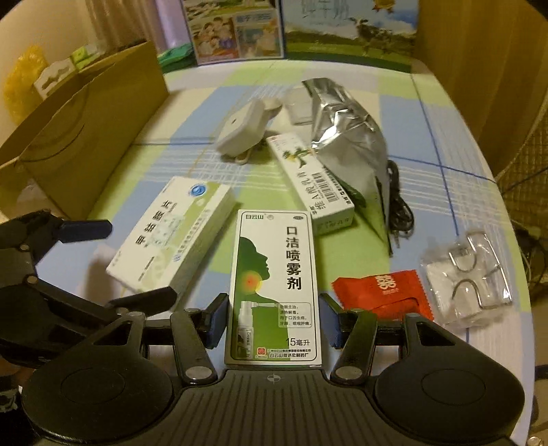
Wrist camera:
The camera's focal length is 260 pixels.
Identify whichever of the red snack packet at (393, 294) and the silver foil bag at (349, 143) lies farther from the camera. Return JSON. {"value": "silver foil bag"}
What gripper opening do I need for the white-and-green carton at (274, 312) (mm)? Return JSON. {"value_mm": 49}
